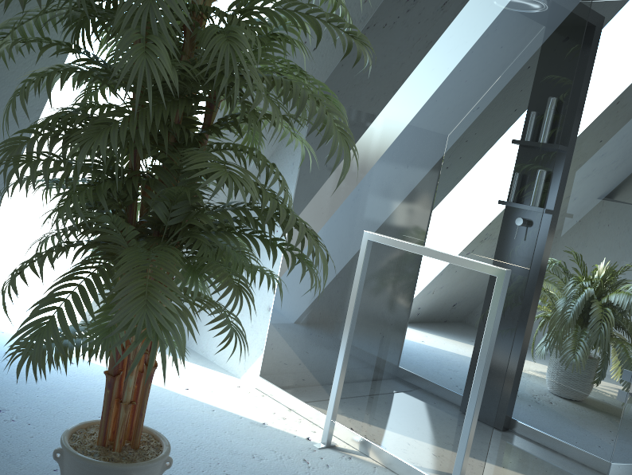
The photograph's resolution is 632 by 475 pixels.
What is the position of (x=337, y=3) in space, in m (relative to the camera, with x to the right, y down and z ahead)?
(0.06, -0.62, 1.89)

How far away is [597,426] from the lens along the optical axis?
314 cm

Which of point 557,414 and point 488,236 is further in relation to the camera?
point 557,414

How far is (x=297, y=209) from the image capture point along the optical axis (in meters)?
3.18

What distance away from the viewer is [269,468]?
2.48m

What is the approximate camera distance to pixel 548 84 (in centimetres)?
233

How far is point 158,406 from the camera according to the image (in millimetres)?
2833

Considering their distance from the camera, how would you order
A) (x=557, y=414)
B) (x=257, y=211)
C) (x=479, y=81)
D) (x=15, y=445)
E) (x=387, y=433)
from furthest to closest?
(x=557, y=414) → (x=387, y=433) → (x=479, y=81) → (x=15, y=445) → (x=257, y=211)

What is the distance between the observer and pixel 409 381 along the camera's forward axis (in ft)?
8.68

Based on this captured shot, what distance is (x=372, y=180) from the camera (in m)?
2.86

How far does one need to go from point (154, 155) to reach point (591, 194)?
7.37 feet

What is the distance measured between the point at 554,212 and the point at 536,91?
109 centimetres

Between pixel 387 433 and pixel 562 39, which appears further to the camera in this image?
pixel 387 433

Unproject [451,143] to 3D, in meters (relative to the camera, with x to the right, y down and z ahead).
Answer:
(0.49, -0.34, 2.59)

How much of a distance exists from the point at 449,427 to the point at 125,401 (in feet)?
4.02

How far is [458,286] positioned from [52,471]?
147 cm

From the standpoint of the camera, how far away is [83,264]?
1.67m

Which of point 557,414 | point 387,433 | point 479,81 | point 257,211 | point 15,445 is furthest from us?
point 557,414

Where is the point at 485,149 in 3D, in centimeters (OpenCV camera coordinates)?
(59, -31, 248)

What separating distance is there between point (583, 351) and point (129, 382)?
2.21m

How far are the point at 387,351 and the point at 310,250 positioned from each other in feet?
4.32

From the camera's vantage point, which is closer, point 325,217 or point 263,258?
point 325,217

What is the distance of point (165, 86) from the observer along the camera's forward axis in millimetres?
1644
